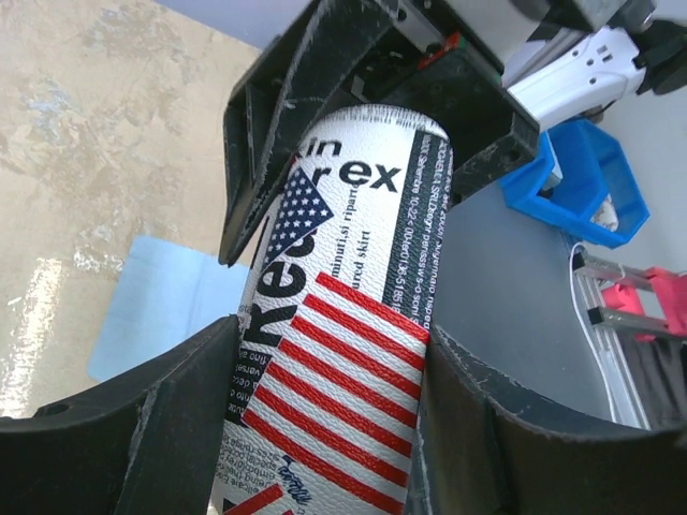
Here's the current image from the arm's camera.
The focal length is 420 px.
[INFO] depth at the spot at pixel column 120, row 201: 403 mm
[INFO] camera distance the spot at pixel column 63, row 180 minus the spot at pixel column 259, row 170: 213 mm
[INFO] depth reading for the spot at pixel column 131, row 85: 466 mm
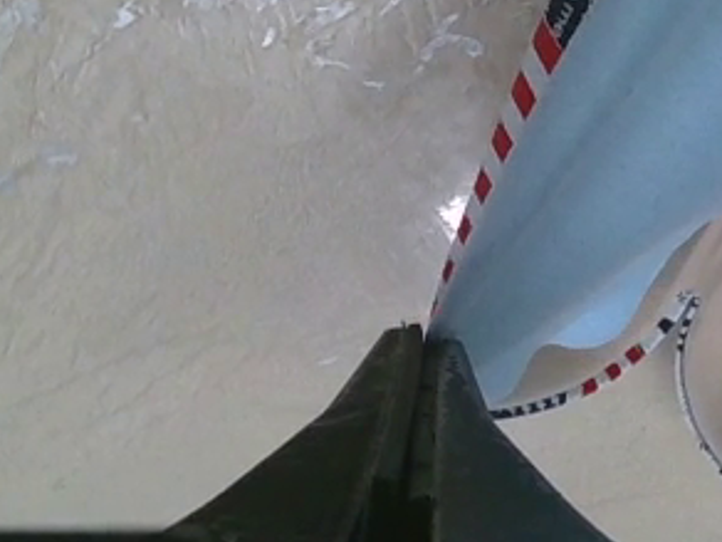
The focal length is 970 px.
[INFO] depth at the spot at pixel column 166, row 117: 207 mm
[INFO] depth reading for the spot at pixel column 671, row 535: 230 mm
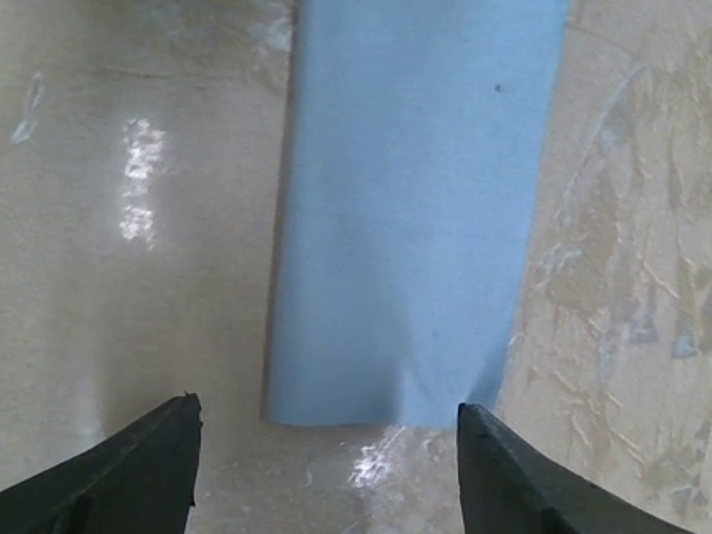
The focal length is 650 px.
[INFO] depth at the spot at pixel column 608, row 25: 181 mm
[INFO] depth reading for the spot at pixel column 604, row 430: 193 mm
